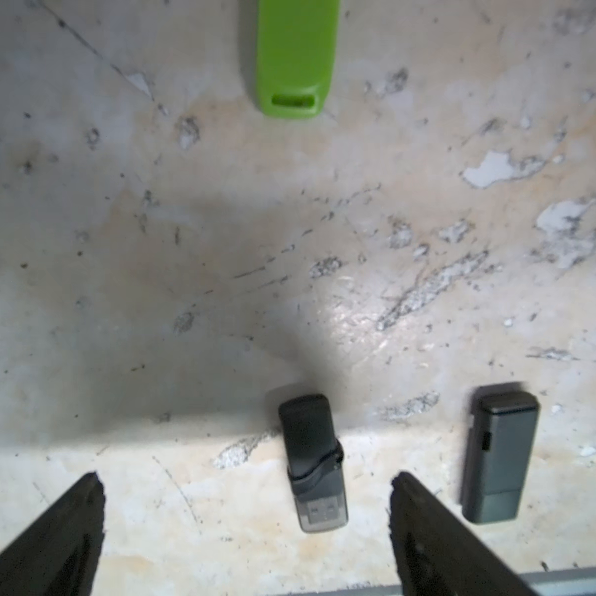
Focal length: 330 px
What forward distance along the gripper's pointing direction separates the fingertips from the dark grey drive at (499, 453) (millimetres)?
21 mm

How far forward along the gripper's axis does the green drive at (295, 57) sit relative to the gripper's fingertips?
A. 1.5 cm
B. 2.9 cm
B. 2.9 cm

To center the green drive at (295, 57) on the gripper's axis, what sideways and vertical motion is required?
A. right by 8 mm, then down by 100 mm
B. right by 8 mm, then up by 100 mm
B. right by 8 mm, then up by 100 mm

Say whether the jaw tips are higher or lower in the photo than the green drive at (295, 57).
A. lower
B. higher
A. lower

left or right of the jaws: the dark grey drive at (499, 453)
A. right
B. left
A. right

